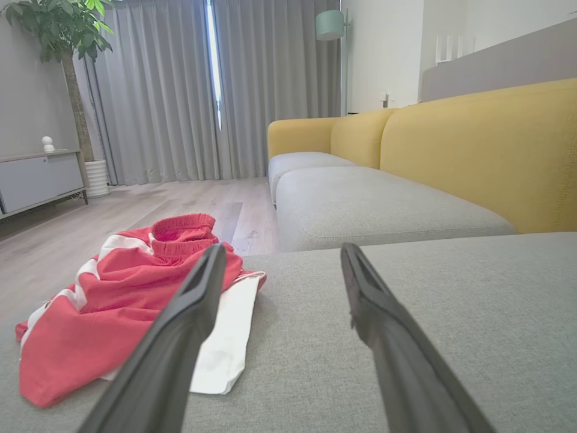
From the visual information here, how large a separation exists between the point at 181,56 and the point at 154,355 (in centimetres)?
400.2

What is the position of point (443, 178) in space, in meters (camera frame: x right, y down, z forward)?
(0.582, -0.143, 1.118)

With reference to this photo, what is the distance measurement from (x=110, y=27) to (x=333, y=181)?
11.657 ft

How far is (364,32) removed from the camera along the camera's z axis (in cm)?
275.2

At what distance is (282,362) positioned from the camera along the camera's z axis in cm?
25.1

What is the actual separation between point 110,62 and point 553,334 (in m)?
4.26

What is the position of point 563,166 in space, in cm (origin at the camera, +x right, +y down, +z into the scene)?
(63.3, -11.6, 67.1)

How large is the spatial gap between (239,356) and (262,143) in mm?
3649

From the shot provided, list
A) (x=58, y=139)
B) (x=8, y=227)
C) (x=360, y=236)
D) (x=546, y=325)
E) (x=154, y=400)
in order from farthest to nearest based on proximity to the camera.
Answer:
(x=58, y=139)
(x=8, y=227)
(x=360, y=236)
(x=546, y=325)
(x=154, y=400)

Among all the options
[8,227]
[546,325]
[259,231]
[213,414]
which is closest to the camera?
[213,414]

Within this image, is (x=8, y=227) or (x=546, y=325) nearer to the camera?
(x=546, y=325)

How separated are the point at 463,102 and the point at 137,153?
3575 mm

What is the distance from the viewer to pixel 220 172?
12.375ft

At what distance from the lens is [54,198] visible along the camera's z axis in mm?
2212

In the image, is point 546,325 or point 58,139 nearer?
point 546,325

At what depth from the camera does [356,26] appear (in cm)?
298.3

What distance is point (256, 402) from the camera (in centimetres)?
21.6

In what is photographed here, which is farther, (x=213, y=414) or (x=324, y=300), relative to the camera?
(x=324, y=300)

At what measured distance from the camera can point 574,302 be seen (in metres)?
0.31

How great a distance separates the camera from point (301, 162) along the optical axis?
2050 millimetres

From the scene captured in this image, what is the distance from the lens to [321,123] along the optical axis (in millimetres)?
2879

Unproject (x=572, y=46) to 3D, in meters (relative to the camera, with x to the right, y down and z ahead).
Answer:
(0.901, -0.541, 0.918)

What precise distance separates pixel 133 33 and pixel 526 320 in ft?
13.78
